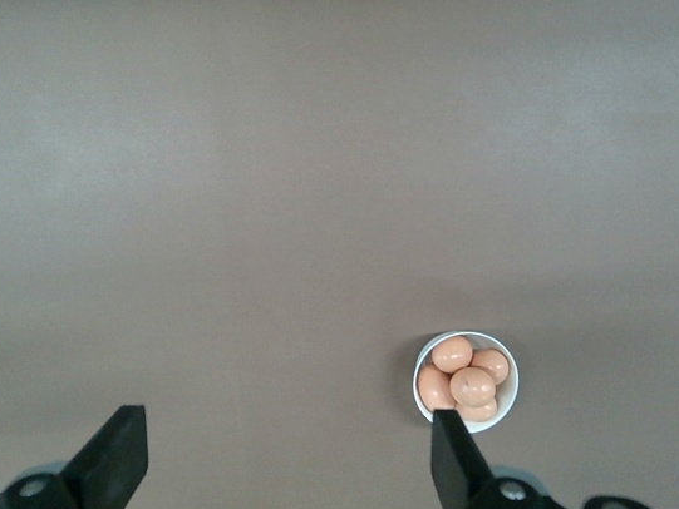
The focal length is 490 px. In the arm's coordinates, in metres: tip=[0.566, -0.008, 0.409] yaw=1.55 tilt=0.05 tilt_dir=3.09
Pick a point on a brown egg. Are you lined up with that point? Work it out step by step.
Brown egg: at (491, 360)
Where the gripper would land: (312, 269)
Gap right in the image ≈ 0.199 m
Gap up in the image ≈ -0.101 m
Image right, in the arm's axes = (cos(yaw), sin(yaw)) = (cos(1.55), sin(1.55)) = (0.021, 1.000)
Image up, in the arm's axes = (-sin(yaw), cos(yaw)) = (-1.000, 0.021)
Move = gap right * image right + gap up * image up = 0.199 * (0.021, 1.000) + (-0.101) * (-1.000, 0.021) = (0.105, 0.197) m
Goal = tip + move = (0.566, -0.008) + (0.105, 0.197) = (0.671, 0.189) m
Length of the move = sqrt(0.105^2 + 0.197^2) = 0.223 m
Lined up (within 0.02 m)? 0.223 >= 0.02, so no
